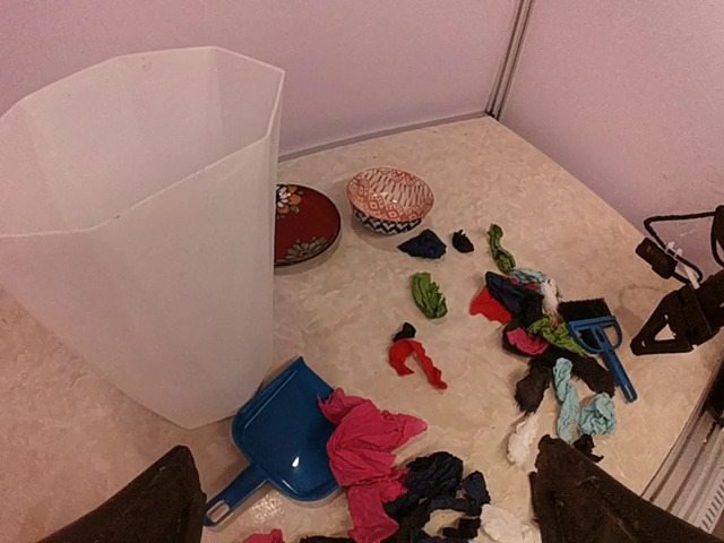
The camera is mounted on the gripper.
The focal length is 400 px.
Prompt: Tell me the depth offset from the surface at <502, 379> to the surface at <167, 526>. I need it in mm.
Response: -347mm.

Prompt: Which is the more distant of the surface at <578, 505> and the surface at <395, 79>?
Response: The surface at <395, 79>.

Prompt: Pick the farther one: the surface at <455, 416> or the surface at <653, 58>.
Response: The surface at <653, 58>.

